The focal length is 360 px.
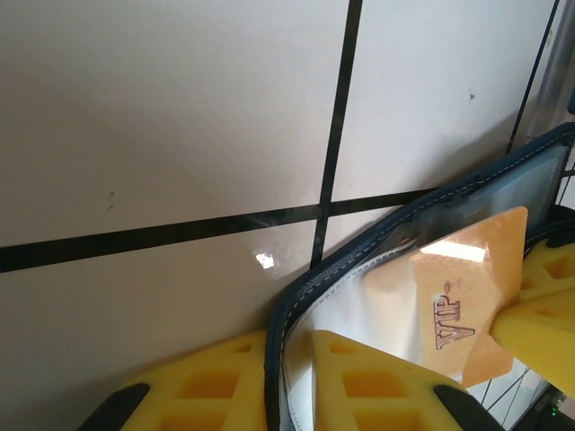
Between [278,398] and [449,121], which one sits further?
[449,121]

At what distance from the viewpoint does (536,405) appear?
456mm

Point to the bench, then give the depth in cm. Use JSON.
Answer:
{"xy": [162, 116], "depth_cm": 5.8}

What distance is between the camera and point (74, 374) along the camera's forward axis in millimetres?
63

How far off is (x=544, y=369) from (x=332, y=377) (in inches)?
3.92

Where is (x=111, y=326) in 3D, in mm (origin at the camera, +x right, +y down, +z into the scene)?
(-32, 20, 65)

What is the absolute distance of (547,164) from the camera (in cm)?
12.8

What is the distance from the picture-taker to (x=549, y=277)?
0.420ft

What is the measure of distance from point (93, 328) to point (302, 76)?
2.42 inches

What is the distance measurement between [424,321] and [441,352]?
21 millimetres

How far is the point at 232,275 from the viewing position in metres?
0.08

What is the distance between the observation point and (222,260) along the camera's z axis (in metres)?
0.07

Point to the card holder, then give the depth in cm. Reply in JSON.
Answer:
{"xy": [301, 296], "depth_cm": 8.9}

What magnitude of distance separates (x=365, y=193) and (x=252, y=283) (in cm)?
3.9

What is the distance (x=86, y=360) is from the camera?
0.06m

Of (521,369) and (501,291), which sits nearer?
(501,291)

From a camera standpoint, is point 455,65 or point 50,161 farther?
point 455,65

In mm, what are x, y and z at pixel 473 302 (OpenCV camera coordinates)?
(63, 28, 119)

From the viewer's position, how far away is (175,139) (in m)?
0.06
